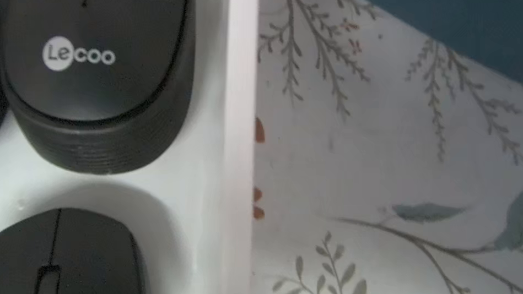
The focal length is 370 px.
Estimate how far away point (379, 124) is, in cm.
14.1
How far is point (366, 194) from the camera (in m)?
0.139
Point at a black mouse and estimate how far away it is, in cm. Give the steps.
Location: (96, 54)
Opposite edges: (6, 18), (194, 18)
Span in the image = 194 − 6 = 188 px
True span ≈ 5.5 cm
Depth = focal length × true span / span in the image = 370 × 5.5 / 188 = 10.8 cm
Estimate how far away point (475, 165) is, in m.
0.140
